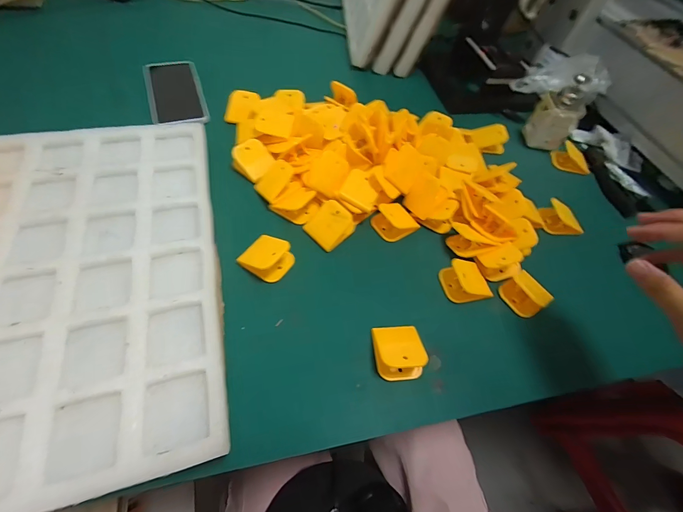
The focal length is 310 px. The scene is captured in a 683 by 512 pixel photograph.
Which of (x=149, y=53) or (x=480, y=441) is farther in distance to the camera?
(x=480, y=441)

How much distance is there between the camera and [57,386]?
271 millimetres

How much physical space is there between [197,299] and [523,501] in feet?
3.80

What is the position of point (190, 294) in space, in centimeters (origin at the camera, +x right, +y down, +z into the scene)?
(-15.4, 3.9, 32.0)

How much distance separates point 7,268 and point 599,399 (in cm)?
124.4

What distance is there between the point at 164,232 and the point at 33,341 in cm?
15.1

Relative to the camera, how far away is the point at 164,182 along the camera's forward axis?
1.324 feet

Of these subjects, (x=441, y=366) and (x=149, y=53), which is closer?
(x=441, y=366)

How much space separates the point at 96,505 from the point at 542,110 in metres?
0.77

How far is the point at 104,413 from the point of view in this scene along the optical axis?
262 mm

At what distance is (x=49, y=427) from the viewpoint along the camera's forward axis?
10.05 inches

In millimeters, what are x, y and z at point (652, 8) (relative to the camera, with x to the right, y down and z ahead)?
(640, -511, 647)

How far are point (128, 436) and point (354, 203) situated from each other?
326 mm

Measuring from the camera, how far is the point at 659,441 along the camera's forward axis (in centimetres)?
92.0

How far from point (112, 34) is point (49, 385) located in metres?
0.79

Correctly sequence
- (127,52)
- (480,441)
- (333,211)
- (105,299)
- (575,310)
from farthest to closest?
1. (480,441)
2. (127,52)
3. (575,310)
4. (333,211)
5. (105,299)

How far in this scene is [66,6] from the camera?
0.66 metres

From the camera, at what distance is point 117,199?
38.1 centimetres

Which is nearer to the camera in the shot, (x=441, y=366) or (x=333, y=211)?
(x=441, y=366)

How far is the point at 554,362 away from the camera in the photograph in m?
0.37

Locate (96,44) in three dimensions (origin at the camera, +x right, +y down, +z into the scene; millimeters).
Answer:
(-533, -462, 684)

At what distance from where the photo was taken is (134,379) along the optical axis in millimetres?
278

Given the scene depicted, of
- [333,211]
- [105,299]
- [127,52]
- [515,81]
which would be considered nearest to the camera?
[105,299]
